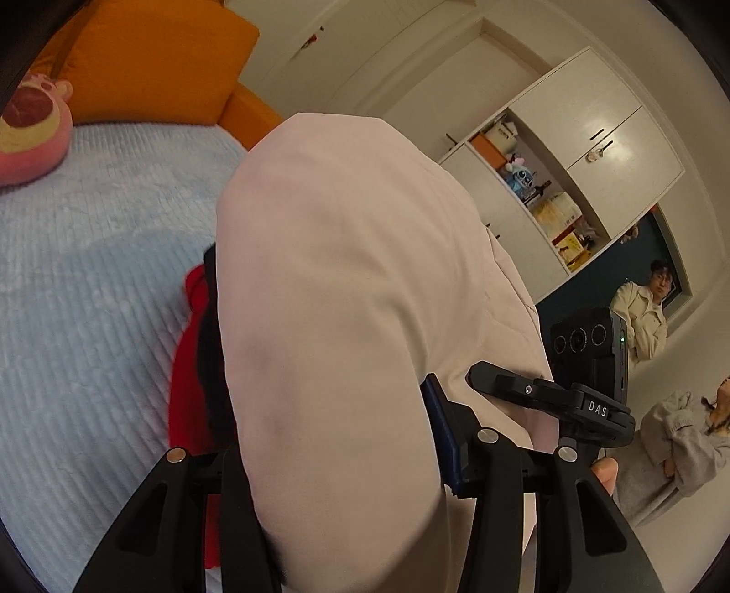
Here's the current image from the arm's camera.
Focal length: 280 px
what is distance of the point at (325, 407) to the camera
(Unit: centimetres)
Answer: about 7.3 cm
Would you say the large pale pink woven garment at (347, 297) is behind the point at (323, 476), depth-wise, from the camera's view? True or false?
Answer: true
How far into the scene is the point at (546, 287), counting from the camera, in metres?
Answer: about 1.558 m
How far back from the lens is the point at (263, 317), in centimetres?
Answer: about 7.8 cm
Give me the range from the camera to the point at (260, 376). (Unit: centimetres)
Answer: about 7.5 cm
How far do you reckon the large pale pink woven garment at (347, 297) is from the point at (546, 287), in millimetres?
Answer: about 1892 mm
